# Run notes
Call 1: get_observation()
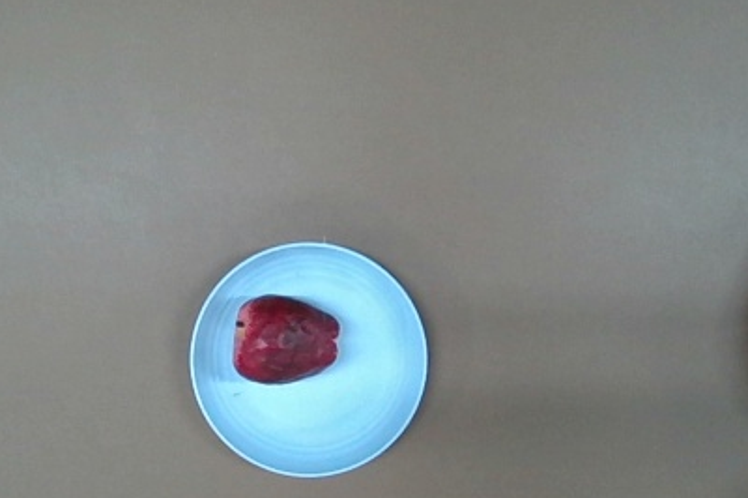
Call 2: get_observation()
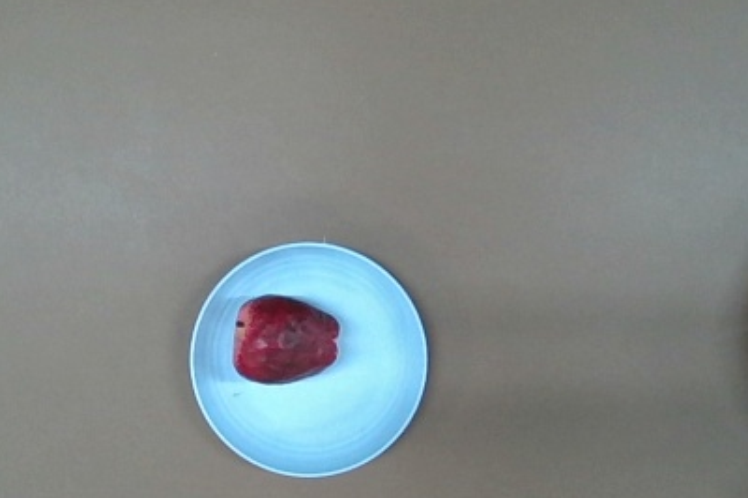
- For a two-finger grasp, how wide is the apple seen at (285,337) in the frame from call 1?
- Roughly 8.2 cm
